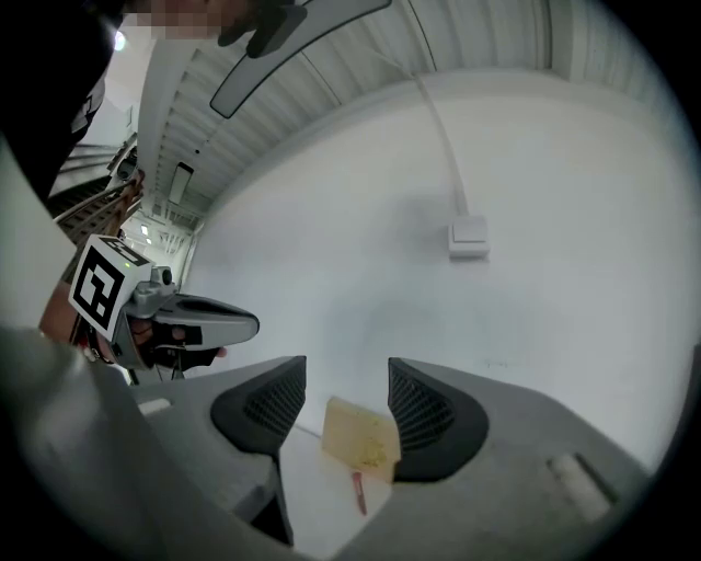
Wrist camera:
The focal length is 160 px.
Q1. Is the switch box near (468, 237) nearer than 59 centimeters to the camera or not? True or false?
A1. true

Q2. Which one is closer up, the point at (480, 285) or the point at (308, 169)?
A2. the point at (480, 285)

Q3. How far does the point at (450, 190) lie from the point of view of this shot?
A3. 37.5 centimeters

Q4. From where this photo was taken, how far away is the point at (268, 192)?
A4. 95.1 centimeters

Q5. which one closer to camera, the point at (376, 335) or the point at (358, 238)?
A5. the point at (376, 335)

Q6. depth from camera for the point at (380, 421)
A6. 30.6 centimeters

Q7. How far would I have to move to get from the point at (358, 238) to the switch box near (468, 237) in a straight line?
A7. 29.6 centimeters

